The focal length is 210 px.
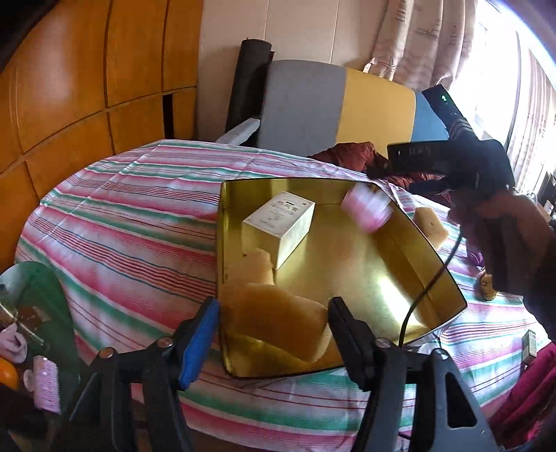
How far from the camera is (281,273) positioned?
25.4cm

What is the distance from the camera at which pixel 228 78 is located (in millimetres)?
1006

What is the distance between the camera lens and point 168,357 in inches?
2.60

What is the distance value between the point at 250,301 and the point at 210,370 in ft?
0.311

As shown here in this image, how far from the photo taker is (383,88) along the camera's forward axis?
2.396ft

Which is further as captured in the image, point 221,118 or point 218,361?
point 221,118

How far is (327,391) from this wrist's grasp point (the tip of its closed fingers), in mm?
113

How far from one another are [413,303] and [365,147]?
547 mm

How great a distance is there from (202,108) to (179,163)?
100.1 cm

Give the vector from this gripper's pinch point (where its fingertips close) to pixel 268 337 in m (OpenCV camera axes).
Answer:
(-0.003, 0.027, 0.000)

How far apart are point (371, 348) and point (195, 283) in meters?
0.208

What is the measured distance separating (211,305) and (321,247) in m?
0.215

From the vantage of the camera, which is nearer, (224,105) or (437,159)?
(437,159)

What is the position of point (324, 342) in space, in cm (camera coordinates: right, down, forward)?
(3.0, 6.0, 11.5)

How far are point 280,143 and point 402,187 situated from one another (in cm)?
63.4

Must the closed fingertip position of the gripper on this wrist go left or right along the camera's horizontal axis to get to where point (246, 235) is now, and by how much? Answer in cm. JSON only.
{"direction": "left", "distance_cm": 3.0}

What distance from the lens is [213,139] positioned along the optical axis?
1298mm

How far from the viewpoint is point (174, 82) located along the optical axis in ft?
2.659

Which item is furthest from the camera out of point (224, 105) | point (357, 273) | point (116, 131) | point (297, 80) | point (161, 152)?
point (224, 105)

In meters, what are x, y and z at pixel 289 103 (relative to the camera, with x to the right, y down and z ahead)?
(0.075, -0.657, 0.858)

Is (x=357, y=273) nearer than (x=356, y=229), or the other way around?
(x=357, y=273)

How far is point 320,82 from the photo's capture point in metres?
0.783

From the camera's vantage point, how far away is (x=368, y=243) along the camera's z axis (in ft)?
1.013

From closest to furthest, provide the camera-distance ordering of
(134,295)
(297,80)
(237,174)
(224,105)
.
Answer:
(134,295) → (237,174) → (297,80) → (224,105)

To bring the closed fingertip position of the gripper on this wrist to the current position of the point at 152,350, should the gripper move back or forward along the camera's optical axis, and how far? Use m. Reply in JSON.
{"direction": "back", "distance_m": 0.064}

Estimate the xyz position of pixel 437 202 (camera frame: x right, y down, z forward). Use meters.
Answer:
(0.527, -0.130, 0.532)

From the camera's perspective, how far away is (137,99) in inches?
24.55
